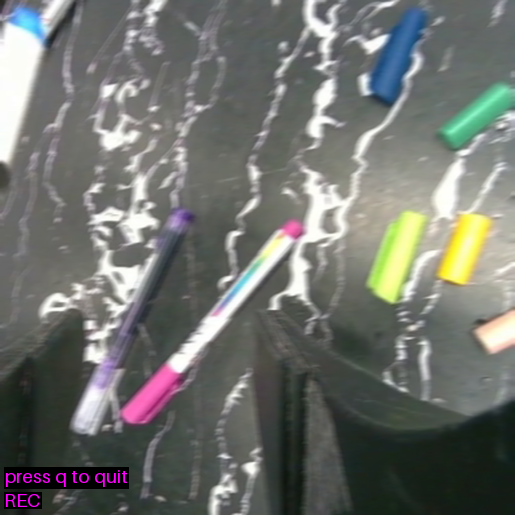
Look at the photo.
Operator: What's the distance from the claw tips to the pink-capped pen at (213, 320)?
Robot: 11 cm from the fingertips.
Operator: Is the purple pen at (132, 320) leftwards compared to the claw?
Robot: yes
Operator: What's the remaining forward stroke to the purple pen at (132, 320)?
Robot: 7 cm forward.
